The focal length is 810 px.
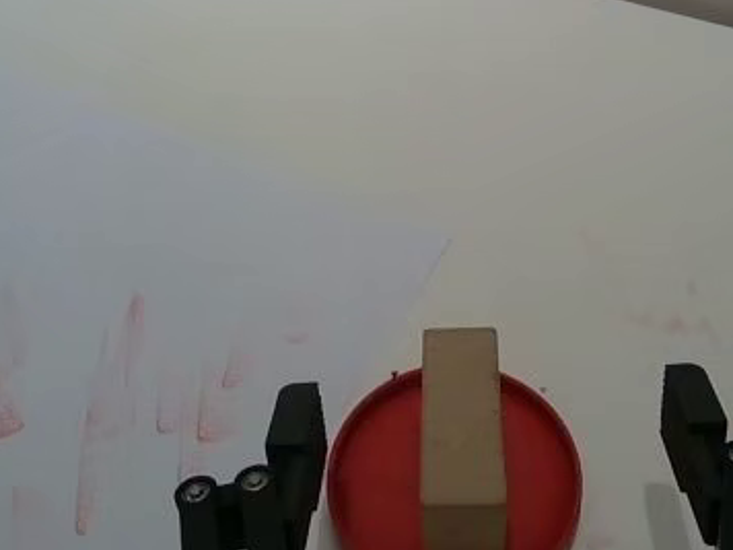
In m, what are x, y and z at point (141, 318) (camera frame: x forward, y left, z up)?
(0.262, 0.068, -0.013)

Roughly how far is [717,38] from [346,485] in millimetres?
268

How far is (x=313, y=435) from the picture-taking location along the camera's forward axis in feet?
0.549

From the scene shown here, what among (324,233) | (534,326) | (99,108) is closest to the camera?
(534,326)

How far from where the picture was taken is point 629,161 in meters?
0.299

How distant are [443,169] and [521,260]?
0.165 ft

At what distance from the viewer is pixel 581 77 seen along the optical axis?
0.332 m

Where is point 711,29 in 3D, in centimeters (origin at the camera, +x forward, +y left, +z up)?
(35.1, -16.0, 11.4)

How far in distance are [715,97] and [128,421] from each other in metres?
0.254

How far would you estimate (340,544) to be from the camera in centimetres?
20.4

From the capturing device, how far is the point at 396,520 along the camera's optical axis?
0.200 m

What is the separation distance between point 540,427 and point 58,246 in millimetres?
169

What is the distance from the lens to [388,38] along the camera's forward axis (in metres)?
0.352

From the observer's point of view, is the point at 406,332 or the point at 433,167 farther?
the point at 433,167

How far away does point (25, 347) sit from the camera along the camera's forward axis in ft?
0.844

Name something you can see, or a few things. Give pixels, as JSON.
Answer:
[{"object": "tan wooden block stamp", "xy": [458, 443]}]

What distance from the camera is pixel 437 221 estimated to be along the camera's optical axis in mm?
284

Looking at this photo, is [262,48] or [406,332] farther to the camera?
[262,48]
